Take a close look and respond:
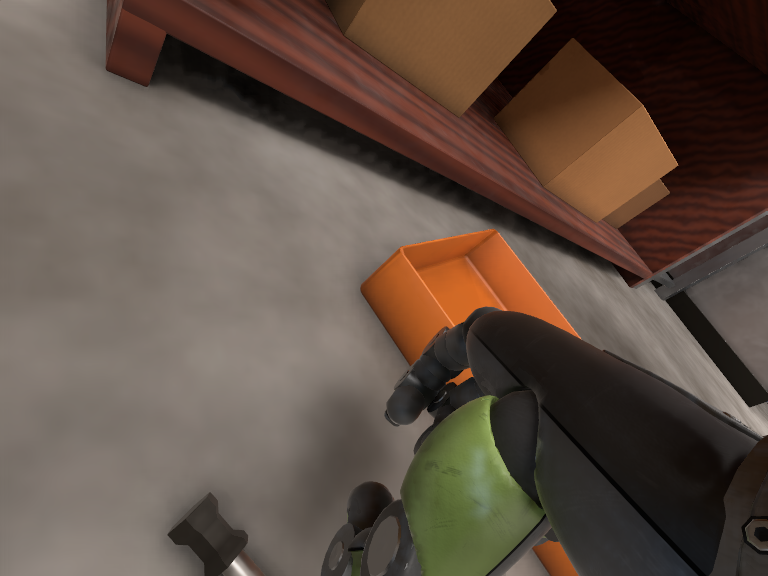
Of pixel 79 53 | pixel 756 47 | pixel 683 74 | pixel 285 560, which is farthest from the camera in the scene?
pixel 683 74

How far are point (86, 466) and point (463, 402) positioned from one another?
0.528 ft

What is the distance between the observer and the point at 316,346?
0.286m

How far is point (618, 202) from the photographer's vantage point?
102.3 centimetres

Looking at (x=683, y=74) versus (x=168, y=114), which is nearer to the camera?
(x=168, y=114)

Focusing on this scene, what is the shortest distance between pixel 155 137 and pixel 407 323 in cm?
24.6

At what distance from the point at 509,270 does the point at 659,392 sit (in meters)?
0.469

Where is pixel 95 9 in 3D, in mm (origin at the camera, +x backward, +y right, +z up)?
(-345, -254, 245)

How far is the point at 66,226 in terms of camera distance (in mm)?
219

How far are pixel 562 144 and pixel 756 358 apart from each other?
4.564 ft

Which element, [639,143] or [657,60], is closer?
[639,143]

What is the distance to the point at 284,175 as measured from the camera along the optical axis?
0.386 m

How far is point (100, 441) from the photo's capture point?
0.174m

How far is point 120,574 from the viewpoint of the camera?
15.4cm

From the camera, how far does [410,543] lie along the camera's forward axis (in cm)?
8.7

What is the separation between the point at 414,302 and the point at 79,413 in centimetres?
22.4

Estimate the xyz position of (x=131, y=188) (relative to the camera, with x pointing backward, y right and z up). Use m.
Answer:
(-0.262, -0.168, 0.066)

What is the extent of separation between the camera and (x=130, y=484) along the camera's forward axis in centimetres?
17.2

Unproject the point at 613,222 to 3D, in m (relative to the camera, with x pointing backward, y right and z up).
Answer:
(-1.284, 0.750, 0.214)

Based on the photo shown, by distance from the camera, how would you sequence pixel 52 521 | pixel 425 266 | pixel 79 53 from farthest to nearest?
1. pixel 425 266
2. pixel 79 53
3. pixel 52 521

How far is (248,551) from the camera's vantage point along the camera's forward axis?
7.33 inches

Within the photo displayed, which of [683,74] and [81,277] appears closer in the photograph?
[81,277]

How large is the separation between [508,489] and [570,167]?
0.877 meters
